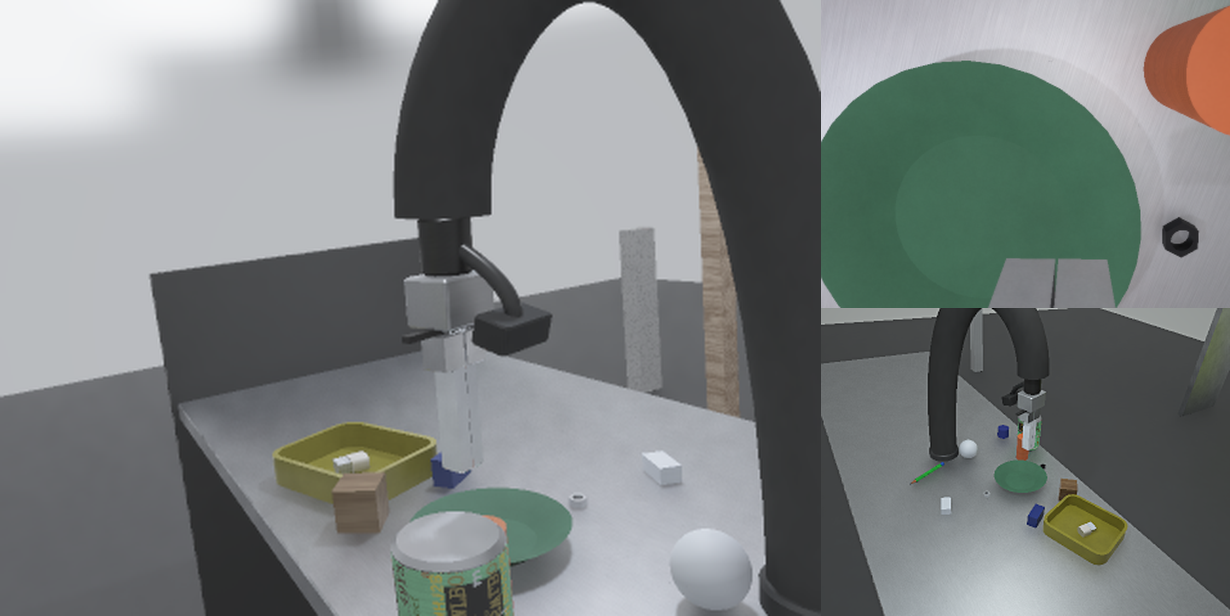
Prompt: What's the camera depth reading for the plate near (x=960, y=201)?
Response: I'd say 8.4 in.

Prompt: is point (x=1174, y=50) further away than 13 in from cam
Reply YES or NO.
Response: NO

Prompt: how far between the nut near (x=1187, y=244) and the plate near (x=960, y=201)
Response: roughly 4.5 in

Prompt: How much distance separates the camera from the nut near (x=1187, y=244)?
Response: Depth: 8.1 in.

